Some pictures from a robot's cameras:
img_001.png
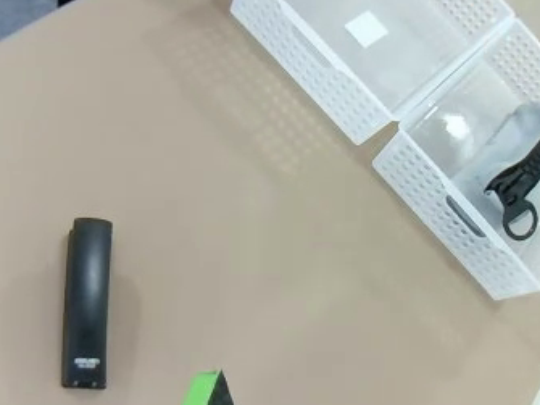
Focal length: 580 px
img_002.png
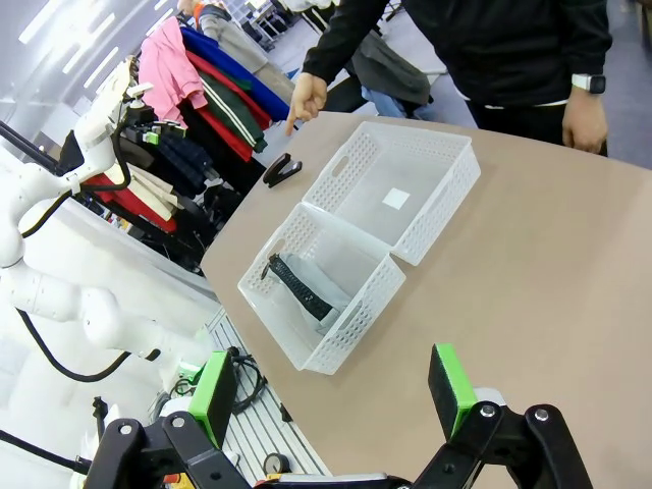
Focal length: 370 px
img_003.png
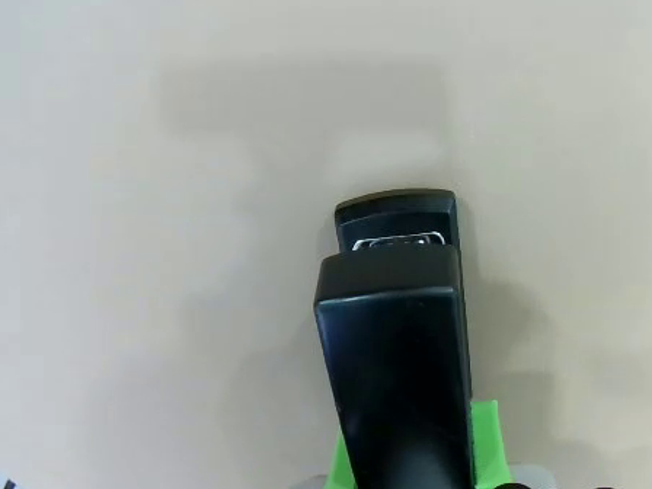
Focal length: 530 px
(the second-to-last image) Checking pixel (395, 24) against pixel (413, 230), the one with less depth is pixel (413, 230).
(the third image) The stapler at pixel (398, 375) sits 98mm from the camera.
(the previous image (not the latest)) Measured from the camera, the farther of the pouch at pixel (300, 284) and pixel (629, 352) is the pouch at pixel (300, 284).
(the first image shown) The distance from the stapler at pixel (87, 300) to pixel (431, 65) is 478mm.
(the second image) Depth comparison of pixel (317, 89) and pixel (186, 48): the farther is pixel (186, 48).
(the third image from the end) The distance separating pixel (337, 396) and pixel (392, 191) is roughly 210mm.
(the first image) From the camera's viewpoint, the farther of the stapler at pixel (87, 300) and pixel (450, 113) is pixel (450, 113).
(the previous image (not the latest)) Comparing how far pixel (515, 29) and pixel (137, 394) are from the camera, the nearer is pixel (515, 29).
